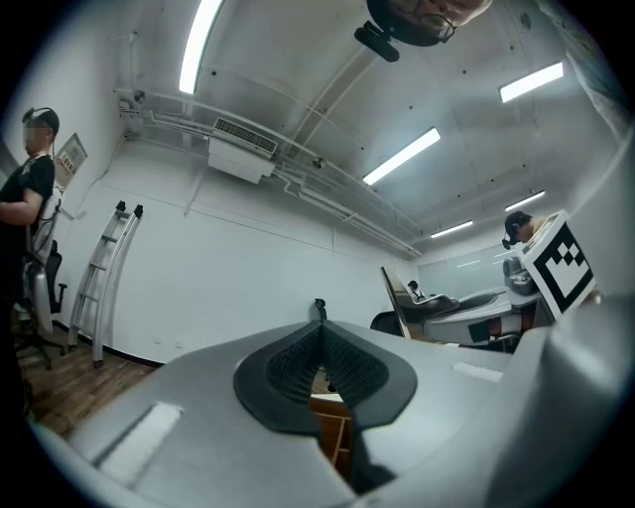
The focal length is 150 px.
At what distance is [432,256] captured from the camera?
10.634 m

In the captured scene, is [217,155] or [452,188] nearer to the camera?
[217,155]

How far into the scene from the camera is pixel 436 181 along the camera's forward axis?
6340mm

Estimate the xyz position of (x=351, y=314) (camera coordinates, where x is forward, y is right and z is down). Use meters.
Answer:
(6.575, 1.383, 2.826)

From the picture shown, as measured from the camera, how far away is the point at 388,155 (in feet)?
17.704

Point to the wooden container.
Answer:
(332, 430)

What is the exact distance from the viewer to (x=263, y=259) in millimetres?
5012

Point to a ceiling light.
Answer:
(199, 41)

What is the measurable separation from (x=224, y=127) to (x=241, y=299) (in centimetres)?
518.5

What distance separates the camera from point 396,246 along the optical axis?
9293 millimetres

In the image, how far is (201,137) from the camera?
353.0 centimetres

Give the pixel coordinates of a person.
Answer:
(25, 190)

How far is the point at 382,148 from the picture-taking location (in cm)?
512.8

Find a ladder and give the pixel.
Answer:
(104, 283)

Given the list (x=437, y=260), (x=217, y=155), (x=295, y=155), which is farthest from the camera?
(x=437, y=260)

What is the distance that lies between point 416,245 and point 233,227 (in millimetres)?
13211

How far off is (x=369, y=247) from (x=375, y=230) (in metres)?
1.328

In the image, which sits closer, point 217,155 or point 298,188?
point 217,155

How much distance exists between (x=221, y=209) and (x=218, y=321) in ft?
12.072

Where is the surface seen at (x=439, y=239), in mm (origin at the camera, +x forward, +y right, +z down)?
(10331, 9506, -1101)

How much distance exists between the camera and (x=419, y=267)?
11369 mm
